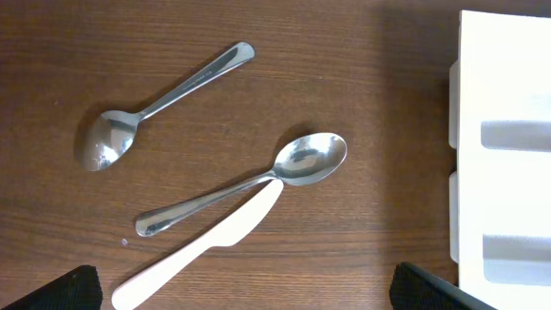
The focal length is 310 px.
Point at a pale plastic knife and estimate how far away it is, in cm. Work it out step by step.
Position in the image: (136, 290)
Endpoints: (114, 307), (280, 194)
Size in pixels = √((280 − 114)² + (307 − 194)²) = 201 px
Physical size ≈ 17.2 cm
Depth = focal length × physical size / size in pixels = 310 × 17.2 / 201 = 26.5 cm
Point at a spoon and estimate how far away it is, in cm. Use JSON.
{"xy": [309, 158], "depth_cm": 27.8}
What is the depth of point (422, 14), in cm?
30.3
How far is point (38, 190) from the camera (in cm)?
27.1
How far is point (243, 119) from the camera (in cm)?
28.4
